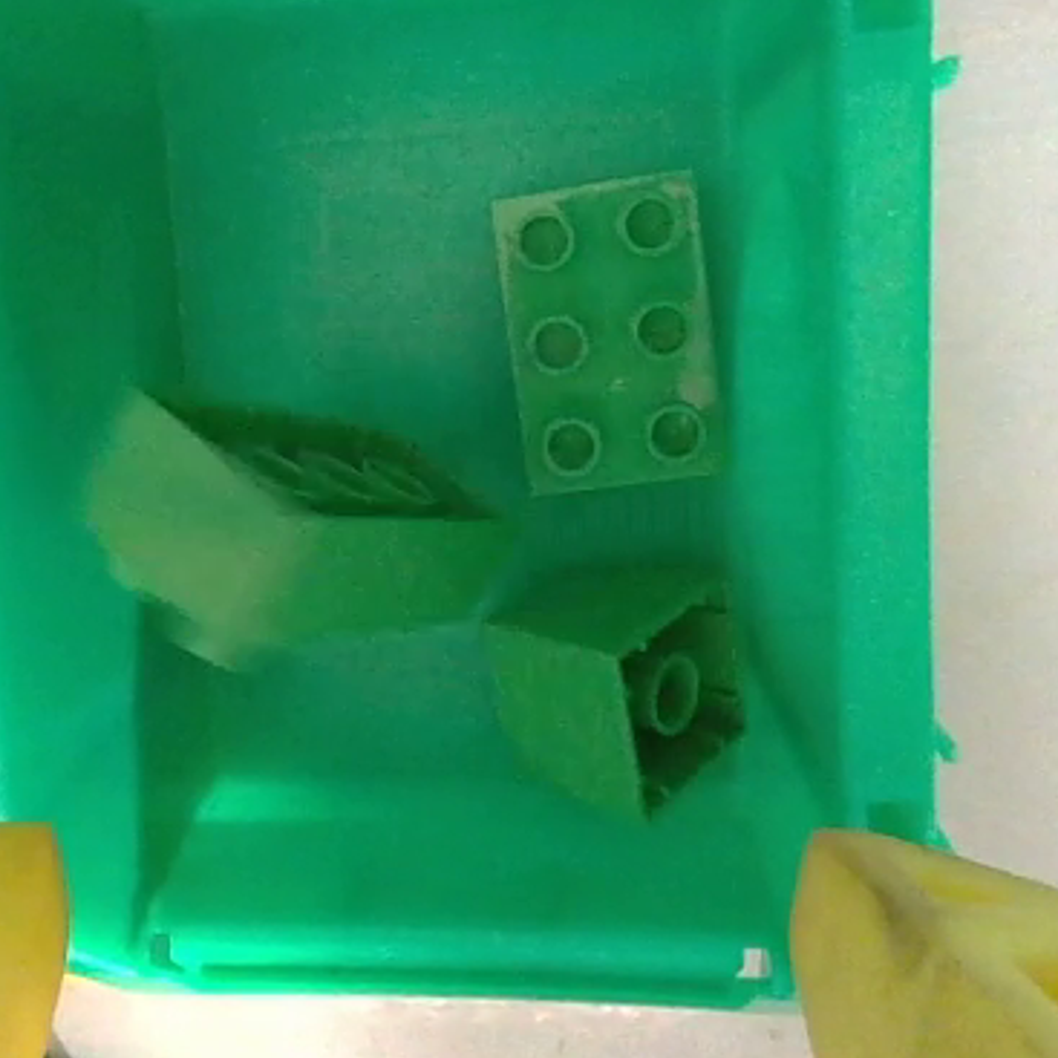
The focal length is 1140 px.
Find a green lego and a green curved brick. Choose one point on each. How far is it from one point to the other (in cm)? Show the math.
Green lego: at (598, 260), depth ≈ 17.6 cm
Green curved brick: at (278, 531), depth ≈ 13.4 cm
Difference in the image plane ≈ 6.0 cm
Depth difference = 17.6 − 13.4 = 4.2 cm
Distance = √(difference in the image plane² + depth difference²) = √(6.0² + 4.2²) = 7.3 cm
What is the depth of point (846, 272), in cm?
11.8
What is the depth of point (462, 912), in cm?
17.7
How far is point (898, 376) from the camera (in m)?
0.119
